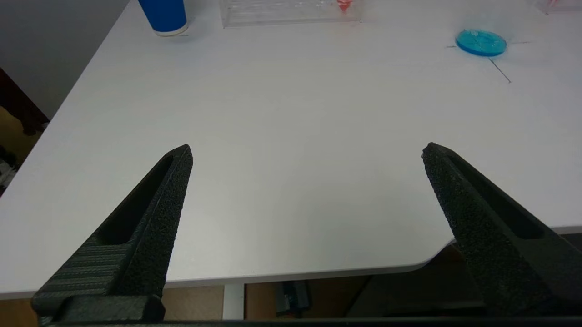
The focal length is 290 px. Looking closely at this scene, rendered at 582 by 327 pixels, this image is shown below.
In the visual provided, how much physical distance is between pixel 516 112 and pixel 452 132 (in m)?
0.094

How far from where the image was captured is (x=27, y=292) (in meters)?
0.247

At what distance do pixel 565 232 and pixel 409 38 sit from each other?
0.336 m

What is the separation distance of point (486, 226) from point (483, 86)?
0.387m

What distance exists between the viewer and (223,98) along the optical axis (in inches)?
15.34

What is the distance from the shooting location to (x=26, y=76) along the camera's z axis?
0.837 meters

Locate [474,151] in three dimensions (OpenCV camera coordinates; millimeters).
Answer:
(206, -11, 321)

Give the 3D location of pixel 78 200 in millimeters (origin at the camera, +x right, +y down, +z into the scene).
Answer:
(-215, 41, 299)

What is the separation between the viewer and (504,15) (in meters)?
0.426

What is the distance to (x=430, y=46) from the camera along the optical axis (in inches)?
17.83

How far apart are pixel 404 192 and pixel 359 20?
35.2cm

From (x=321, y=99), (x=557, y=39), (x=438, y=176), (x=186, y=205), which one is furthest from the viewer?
(x=557, y=39)

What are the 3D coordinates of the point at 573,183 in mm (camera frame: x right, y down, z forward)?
(287, 22, 293)

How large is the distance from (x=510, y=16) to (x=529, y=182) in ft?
0.961

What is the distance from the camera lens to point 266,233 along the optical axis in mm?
271

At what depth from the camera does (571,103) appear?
363 millimetres

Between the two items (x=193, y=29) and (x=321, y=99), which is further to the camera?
(x=193, y=29)

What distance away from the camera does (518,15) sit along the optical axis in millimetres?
495

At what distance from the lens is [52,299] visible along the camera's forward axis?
0.200 feet

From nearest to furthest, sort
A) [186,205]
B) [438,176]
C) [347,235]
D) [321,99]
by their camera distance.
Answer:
[438,176], [347,235], [186,205], [321,99]

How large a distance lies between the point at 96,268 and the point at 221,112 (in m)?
0.320

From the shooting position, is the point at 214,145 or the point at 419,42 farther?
the point at 419,42

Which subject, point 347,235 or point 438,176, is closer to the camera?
point 438,176
